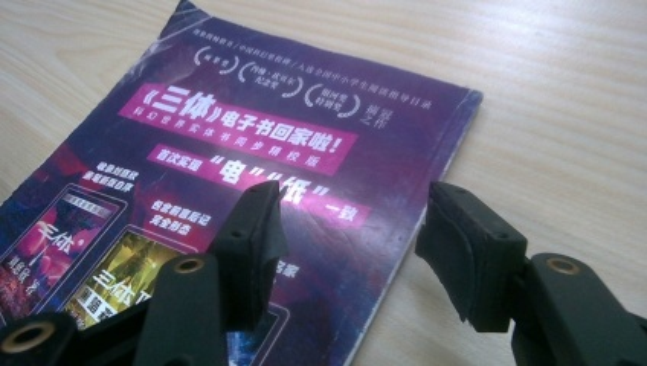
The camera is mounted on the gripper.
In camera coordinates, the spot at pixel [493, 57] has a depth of 16.5 cm.
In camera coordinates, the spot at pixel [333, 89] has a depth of 16.3 cm.
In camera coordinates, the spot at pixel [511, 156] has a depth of 13.9 cm.
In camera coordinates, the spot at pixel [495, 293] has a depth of 7.1 cm.
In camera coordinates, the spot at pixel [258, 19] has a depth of 21.4 cm.
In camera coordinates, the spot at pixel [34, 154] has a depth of 19.6 cm.
